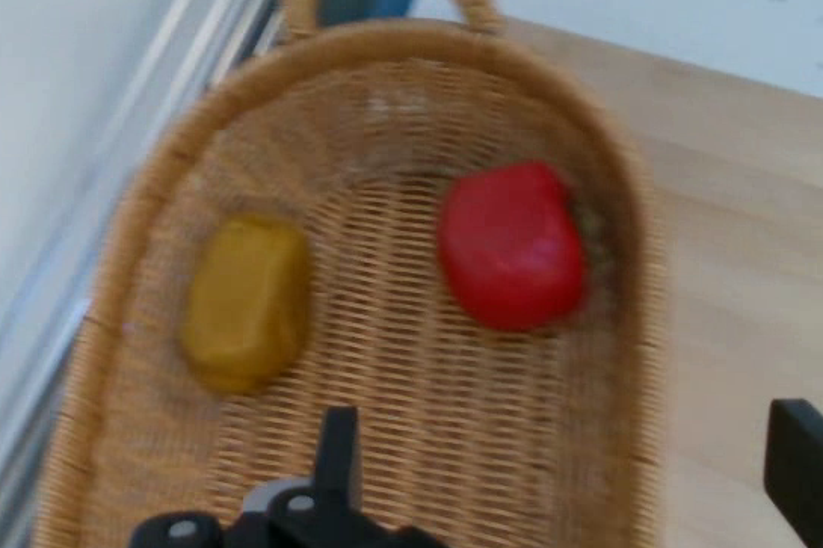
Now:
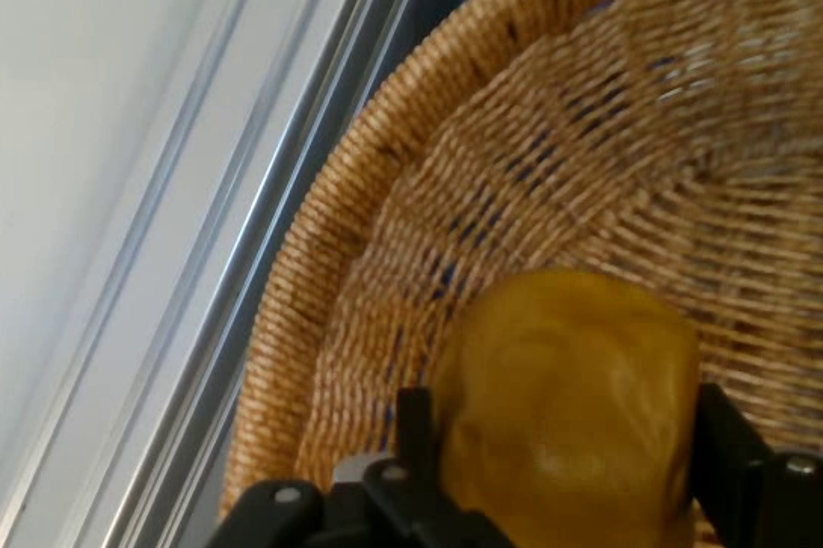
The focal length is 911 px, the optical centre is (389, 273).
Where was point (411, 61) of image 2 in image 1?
[185, 114]
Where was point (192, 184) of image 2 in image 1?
[80, 218]
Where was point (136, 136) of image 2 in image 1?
[48, 193]
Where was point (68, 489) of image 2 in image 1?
out of view
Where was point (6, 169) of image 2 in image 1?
out of view
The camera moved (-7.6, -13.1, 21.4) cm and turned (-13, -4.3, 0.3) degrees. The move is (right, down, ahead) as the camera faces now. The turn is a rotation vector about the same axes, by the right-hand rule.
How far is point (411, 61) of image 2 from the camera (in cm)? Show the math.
Match in image 1: (185, 114)
Lens distortion: small
Without the rotation = (185, 114) rotated by (13, 4.3, -0.3) degrees = (243, -107)
Parallax in x = 243 - 411 = -168 px
Pixels from centre = 243 - 389 = -146 px
Depth = (focal length * move right - pixels from centre * move ahead) / parallax = (911 * (-7.6) - (-146) * 21.4) / (-168) = (-6923.6 - (-3124.4)) / (-168) = -3799.2 / (-168) = 22.6 cm
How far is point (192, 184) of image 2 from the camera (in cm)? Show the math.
Match in image 1: (80, 218)
Lens distortion: small
Without the rotation = (80, 218) rotated by (13, 4.3, -0.3) degrees = (143, 9)
Parallax in y = 9 - 184 = -175 px
Pixels from centre = 9 - 273 = -264 px
Depth = (focal length * move down - pixels from centre * move ahead) / parallax = (911 * (-13.1) - (-264) * 21.4) / (-175) = (-11934.1 - (-5649.6)) / (-175) = -6284.5 / (-175) = 35.9 cm
